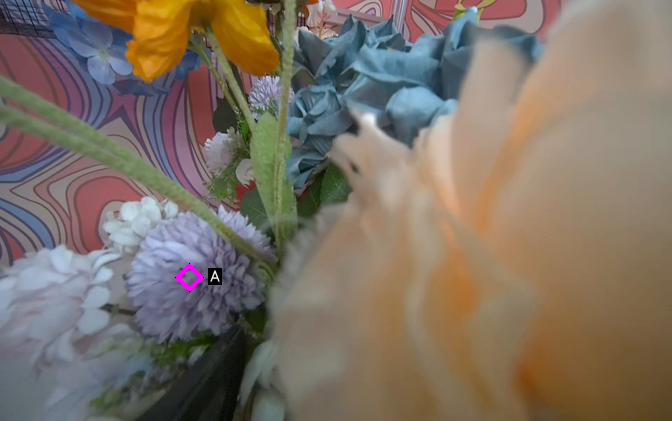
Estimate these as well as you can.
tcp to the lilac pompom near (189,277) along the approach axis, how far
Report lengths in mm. 18
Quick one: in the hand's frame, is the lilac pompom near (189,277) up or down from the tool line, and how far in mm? 16 up
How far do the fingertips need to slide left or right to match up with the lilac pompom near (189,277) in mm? 64 left
